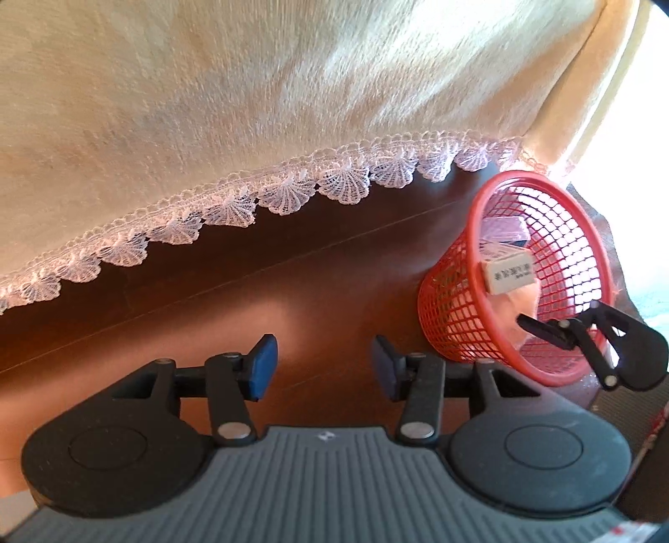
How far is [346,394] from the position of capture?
0.258m

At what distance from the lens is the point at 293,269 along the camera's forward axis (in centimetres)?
28.9

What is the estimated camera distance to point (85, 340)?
9.48 inches

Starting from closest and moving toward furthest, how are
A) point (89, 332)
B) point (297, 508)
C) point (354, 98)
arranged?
1. point (297, 508)
2. point (354, 98)
3. point (89, 332)

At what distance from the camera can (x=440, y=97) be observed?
18.9 cm

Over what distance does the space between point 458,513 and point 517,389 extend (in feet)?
0.177

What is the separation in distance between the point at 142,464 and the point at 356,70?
197mm

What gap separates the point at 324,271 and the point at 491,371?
0.711 feet

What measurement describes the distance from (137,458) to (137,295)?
0.264m

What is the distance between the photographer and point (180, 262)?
27.3cm

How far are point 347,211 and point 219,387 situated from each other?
24.4 cm

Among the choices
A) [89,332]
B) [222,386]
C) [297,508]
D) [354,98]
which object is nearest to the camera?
[297,508]

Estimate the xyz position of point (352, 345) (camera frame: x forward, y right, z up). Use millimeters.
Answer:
(273, 19, -66)

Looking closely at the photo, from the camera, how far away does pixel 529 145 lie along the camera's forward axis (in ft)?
0.850

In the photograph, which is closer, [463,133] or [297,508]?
[297,508]

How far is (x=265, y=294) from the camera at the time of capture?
27.8 centimetres

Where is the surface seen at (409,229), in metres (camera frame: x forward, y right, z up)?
(0.304, 0.079, 0.043)

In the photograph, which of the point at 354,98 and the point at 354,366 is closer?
the point at 354,98

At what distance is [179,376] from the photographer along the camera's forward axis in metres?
0.086

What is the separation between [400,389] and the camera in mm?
92

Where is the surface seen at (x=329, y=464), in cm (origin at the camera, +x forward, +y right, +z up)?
(5.1, 0.0, -3.7)

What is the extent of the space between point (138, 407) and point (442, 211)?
0.314m
